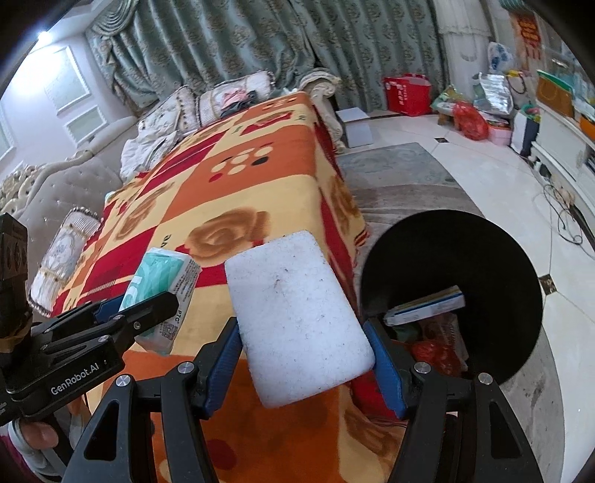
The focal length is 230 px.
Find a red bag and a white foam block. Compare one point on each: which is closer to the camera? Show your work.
Red bag: pixel (407, 95), depth ≈ 131.9 cm
White foam block: pixel (294, 320), depth ≈ 10.5 cm
Compare the depths: 10.5 < 131.9
Closer: white foam block
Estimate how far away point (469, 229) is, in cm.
21.3
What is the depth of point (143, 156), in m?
1.31
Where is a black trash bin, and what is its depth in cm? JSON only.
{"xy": [465, 260], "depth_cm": 24.0}
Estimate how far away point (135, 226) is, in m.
0.46
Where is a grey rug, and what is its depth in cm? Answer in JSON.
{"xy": [391, 167], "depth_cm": 107.1}
